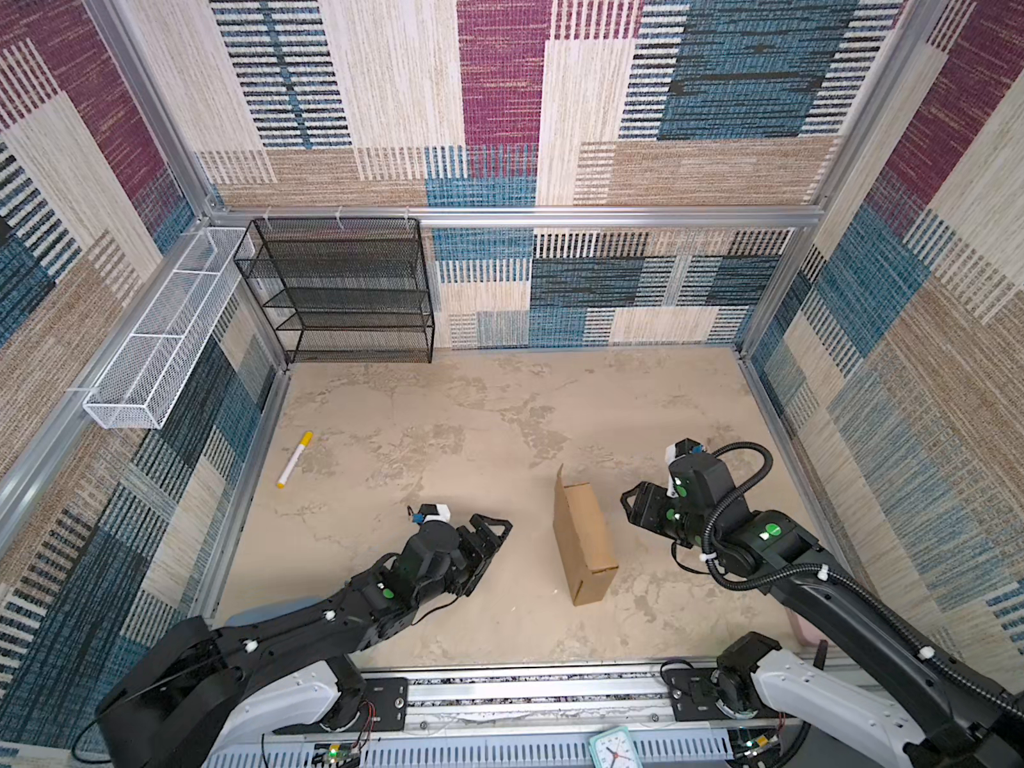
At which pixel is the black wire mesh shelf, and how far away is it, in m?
(336, 289), 1.126 m
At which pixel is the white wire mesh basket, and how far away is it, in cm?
(144, 381), 71.8 cm
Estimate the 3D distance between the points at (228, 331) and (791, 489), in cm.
122.7
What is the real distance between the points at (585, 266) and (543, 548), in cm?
63.0
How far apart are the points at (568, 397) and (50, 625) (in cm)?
95.8
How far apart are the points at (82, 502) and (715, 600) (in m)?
0.99
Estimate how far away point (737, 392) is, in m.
1.16
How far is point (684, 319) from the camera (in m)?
1.23
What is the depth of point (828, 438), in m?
0.99
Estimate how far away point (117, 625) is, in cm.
72.0
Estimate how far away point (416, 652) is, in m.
0.80
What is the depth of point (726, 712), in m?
0.73
